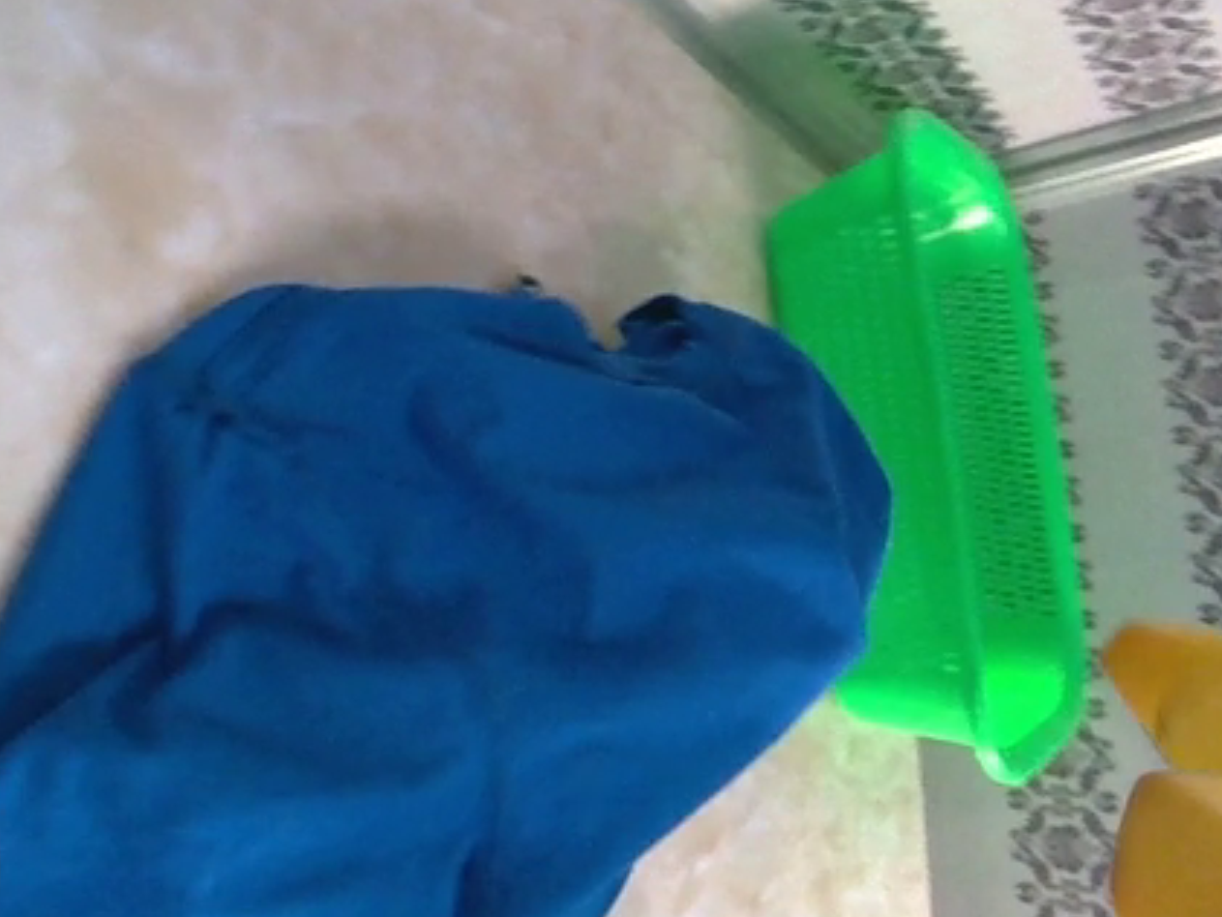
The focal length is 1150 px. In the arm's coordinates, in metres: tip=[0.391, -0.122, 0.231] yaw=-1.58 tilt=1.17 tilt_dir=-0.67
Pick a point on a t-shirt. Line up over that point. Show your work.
T-shirt: pixel (413, 657)
Going straight down, the gripper lands: left of the picture
Error right in the picture ≈ 0.163 m
Error up in the picture ≈ 0.044 m
Picture right, in the arm's axes = (cos(yaw), sin(yaw)) = (cos(-1.58), sin(-1.58)) = (-0.009, -1.000)
Picture up, in the arm's axes = (-sin(yaw), cos(yaw)) = (1.000, -0.009)
Move = error right * picture right + error up * picture up = 0.163 * (-0.009, -1.000) + 0.044 * (1.000, -0.009) = (0.043, -0.163) m
Goal = tip + move = (0.391, -0.122) + (0.043, -0.163) = (0.434, -0.285) m
Distance to move = sqrt(0.043^2 + (-0.163)^2) = 0.169 m
Lined up already (within 0.02 m)? 0.169 >= 0.02, so no
